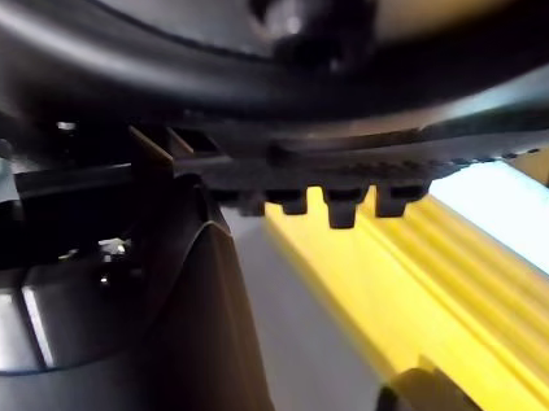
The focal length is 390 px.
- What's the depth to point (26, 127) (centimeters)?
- 6.7 cm
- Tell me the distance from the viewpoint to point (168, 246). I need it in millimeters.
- 62 mm
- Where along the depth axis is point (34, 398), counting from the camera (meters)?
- 0.053 m
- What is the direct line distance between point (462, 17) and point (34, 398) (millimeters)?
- 78 mm
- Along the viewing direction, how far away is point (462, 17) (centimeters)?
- 5.4 cm
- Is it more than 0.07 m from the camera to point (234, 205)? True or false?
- True
